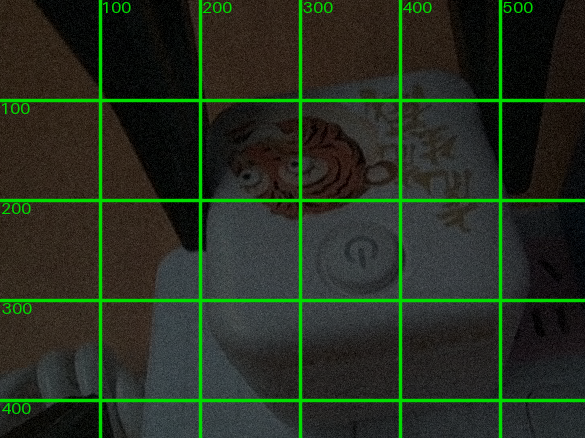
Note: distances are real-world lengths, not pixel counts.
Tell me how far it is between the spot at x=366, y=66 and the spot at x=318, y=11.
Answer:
4.1 cm
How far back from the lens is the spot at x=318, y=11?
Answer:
27.7 cm
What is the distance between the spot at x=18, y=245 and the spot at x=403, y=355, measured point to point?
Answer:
17.1 cm
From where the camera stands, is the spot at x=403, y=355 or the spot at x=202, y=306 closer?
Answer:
the spot at x=403, y=355
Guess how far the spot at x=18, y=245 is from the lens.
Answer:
23.5 cm
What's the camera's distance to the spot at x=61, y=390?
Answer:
16.8 cm
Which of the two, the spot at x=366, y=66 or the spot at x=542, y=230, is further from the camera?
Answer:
the spot at x=366, y=66
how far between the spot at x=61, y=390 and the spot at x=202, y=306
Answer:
4.1 cm
